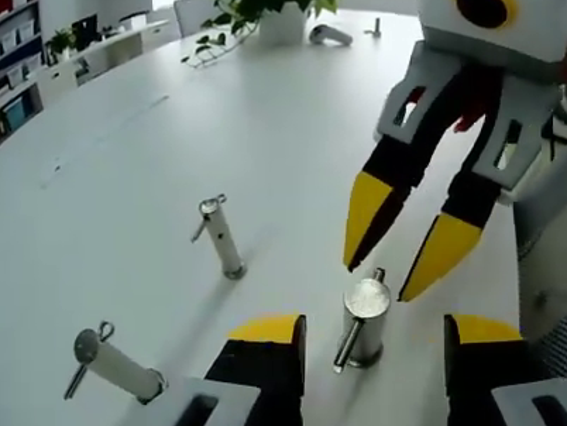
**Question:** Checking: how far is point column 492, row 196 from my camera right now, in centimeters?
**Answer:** Looks like 10.6cm.

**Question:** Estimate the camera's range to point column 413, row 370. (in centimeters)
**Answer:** Its depth is about 14.4cm.

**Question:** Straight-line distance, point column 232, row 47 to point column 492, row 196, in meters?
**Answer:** That's roughly 0.865m.

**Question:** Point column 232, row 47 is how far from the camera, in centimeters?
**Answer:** 78.1cm, roughly.

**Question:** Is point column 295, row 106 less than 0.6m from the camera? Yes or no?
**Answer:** yes

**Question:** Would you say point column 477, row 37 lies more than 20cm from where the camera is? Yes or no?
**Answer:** no

